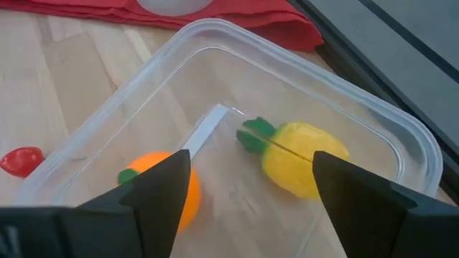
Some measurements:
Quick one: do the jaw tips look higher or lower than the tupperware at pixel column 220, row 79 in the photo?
lower
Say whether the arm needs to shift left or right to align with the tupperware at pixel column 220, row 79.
left
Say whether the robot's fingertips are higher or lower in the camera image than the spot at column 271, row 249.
higher
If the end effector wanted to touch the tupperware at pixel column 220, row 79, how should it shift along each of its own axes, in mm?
19 mm left, 20 mm up, 128 mm forward
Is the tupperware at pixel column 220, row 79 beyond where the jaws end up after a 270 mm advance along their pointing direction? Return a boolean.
false
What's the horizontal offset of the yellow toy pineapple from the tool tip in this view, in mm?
27 mm right
